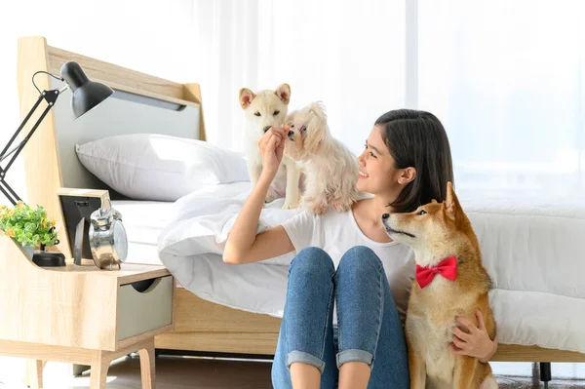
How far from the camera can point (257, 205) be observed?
1.73 metres

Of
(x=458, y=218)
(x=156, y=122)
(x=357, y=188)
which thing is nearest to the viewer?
(x=458, y=218)

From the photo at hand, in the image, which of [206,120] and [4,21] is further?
[206,120]

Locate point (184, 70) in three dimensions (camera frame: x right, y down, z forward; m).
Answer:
(-0.65, -0.75, 4.11)

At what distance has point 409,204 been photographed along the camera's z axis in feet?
5.57

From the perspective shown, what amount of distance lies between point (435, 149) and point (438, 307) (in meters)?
0.40

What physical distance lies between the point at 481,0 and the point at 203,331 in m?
2.71

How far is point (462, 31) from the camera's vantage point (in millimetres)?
3902

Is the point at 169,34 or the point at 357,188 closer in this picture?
the point at 357,188

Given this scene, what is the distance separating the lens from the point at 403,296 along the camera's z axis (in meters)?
1.73

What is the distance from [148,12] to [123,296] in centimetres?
260

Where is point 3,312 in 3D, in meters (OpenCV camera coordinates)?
(-0.79, 0.32, 1.85)

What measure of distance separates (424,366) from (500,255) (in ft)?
1.46

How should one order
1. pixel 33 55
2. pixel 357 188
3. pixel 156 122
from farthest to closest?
pixel 156 122 > pixel 33 55 > pixel 357 188

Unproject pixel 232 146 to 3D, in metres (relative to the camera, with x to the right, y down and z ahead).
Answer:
(-0.37, -0.29, 4.13)

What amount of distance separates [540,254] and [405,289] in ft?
1.32

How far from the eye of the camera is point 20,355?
1.90 metres

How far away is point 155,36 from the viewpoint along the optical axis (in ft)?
13.1

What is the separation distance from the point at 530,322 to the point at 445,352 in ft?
1.24

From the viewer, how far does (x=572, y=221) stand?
6.03 ft

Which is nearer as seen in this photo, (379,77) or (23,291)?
(23,291)

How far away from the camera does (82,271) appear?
1834mm

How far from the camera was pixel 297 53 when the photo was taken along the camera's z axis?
4.08m
